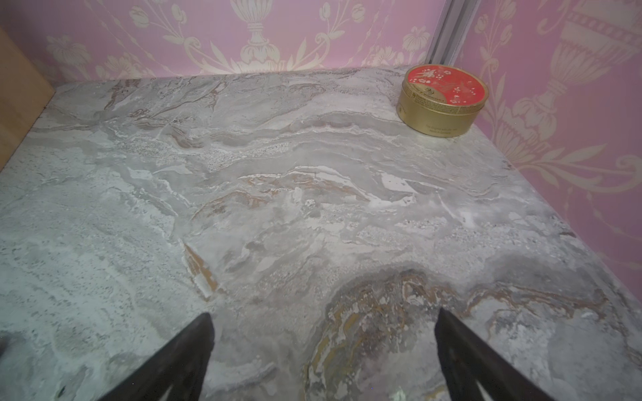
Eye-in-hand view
* **point (x=224, y=256) depth estimate (cm):** 18.4
* **excess range of point (x=179, y=73) relative to point (x=68, y=262) (cm):** 20.2
* **lens-to-point (x=361, y=33) distance (cm):** 39.9
* **more remote of point (x=538, y=63) and point (x=88, y=277):** point (x=538, y=63)
